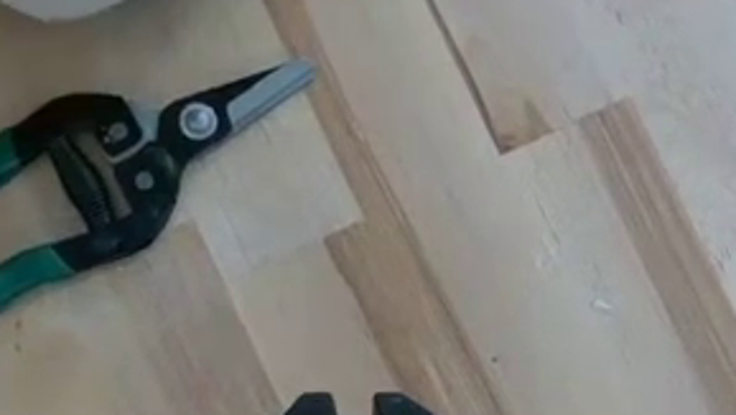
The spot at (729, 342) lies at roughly 24.9 cm from the camera.
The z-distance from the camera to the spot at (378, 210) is 23.9 cm.
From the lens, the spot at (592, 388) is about 24.0 cm away.
